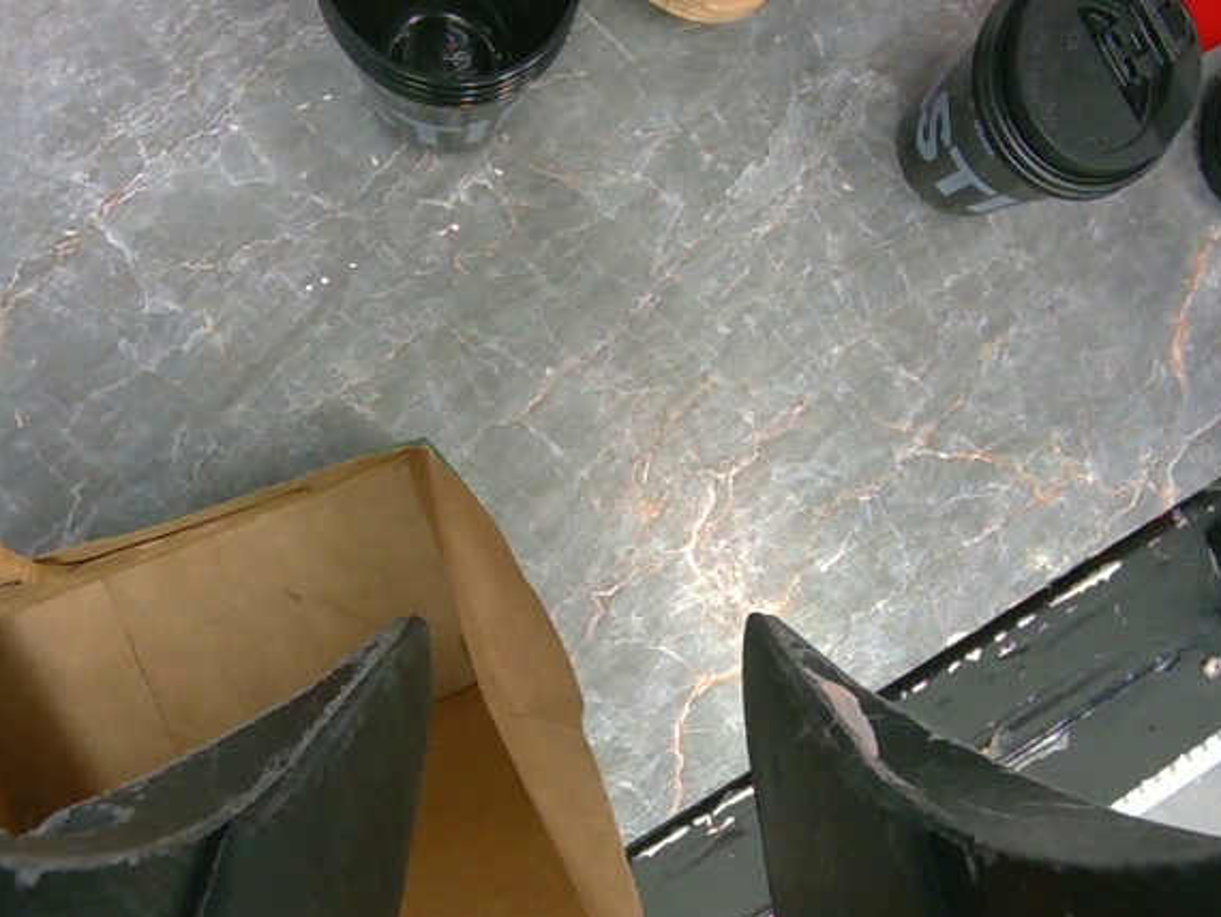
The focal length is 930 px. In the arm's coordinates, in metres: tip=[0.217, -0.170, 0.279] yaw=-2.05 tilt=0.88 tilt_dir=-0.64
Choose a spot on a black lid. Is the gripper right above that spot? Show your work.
Black lid: pixel (1099, 54)
Going straight down, the gripper lands at: (478, 547)
Offset right in the image ≈ 0.229 m
Offset up in the image ≈ 0.188 m
Image right, in the arm's axes = (cos(yaw), sin(yaw)) = (cos(-2.05), sin(-2.05)) = (-0.461, -0.887)
Image up, in the arm's axes = (-sin(yaw), cos(yaw)) = (0.887, -0.461)
Move = offset right × image right + offset up × image up = 0.229 × (-0.461, -0.887) + 0.188 × (0.887, -0.461) = (0.061, -0.290) m
New position = tip + move = (0.217, -0.170) + (0.061, -0.290) = (0.278, -0.460) m
Distance to move = √(0.061² + (-0.290)²) = 0.296 m
Lined up (within 0.02 m)? 0.296 ≥ 0.02, so no
